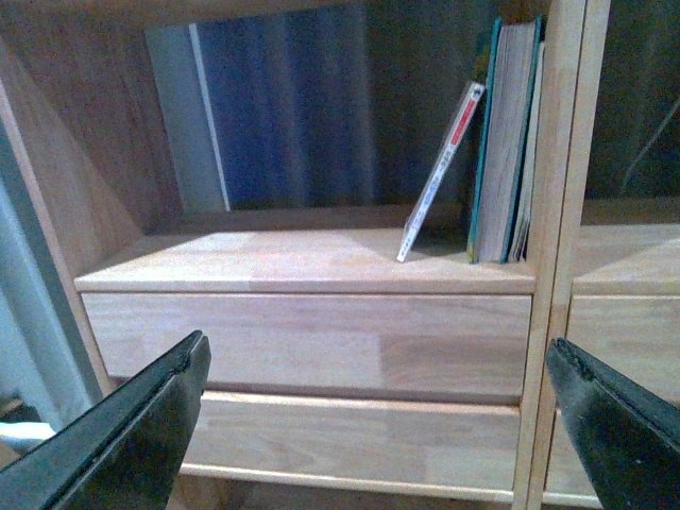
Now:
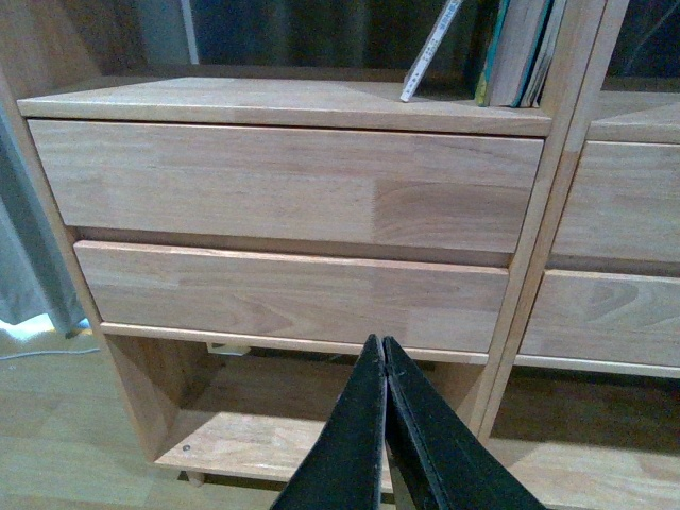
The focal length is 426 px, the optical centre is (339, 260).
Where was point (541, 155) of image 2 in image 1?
[531, 309]
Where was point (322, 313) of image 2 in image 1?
[341, 452]
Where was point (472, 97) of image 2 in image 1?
[464, 249]
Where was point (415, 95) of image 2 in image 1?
[412, 250]
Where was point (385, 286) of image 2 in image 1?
[398, 427]
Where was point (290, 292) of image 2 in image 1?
[310, 433]
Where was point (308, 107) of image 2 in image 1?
[314, 276]
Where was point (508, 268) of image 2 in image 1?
[518, 408]
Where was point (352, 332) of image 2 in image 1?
[372, 469]
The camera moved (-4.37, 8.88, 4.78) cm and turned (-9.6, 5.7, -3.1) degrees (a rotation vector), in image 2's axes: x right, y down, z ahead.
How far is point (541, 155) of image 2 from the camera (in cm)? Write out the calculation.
Match in image 1: (531, 309)
Lens distortion: small
With the camera's turn undone = (531, 309) rotated by (9.6, -5.7, 3.1) degrees = (480, 246)
Parallax in y = 246 - 155 = 91 px
Pixels from centre = 246 - 260 = -14 px
Depth = (focal length * move down - pixels from centre * move ahead) / parallax = (426 * 8.88 - (-14) * 4.78) / 91 = (3782.88 - (-66.92)) / 91 = 3849.8 / 91 = 42.3 cm
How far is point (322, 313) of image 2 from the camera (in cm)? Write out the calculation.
Match in image 1: (341, 452)
Lens distortion: small
With the camera's turn undone = (341, 452) rotated by (9.6, -5.7, 3.1) degrees = (292, 371)
Parallax in y = 371 - 313 = 58 px
Pixels from centre = 371 - 260 = 111 px
Depth = (focal length * move down - pixels from centre * move ahead) / parallax = (426 * 8.88 - 111 * 4.78) / 58 = (3782.88 - 530.58) / 58 = 3252.3 / 58 = 56.1 cm
